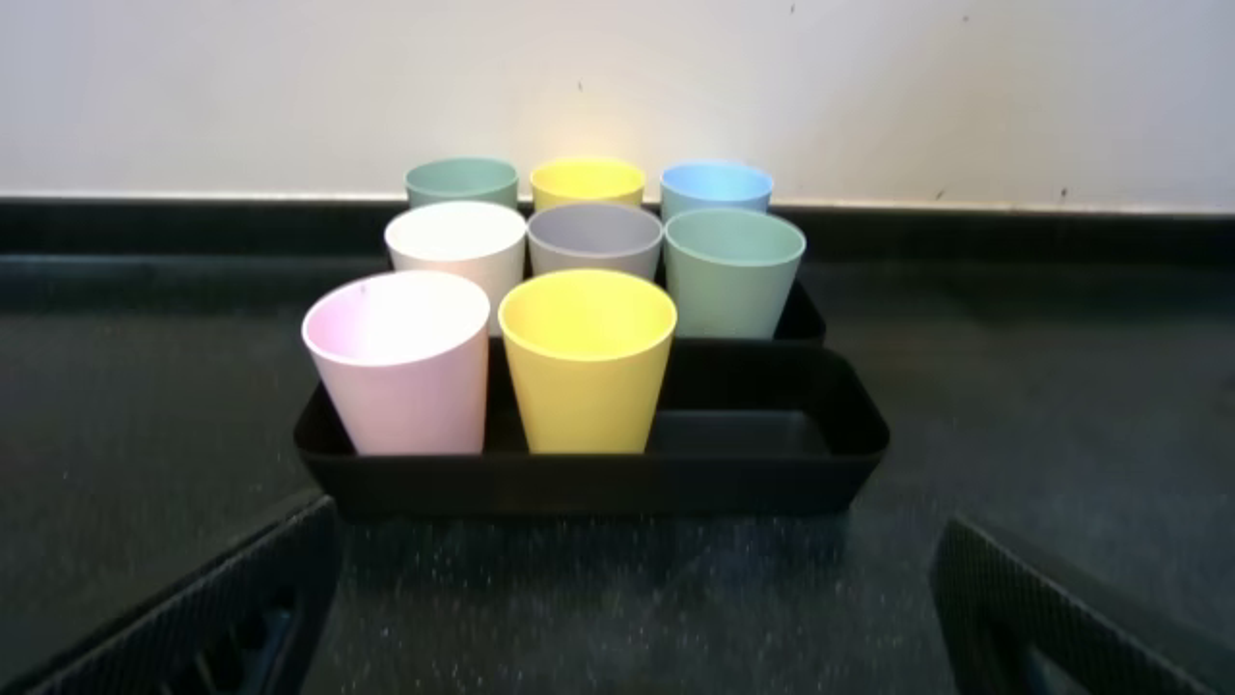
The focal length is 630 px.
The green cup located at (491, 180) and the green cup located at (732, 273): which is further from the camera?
The green cup located at (491, 180)
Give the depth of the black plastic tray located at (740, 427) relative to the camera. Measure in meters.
About 0.33 meters
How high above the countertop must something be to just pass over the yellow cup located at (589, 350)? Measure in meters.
About 0.09 meters
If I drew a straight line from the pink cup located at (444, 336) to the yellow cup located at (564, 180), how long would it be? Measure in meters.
About 0.18 meters
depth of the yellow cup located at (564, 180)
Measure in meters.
About 0.42 meters
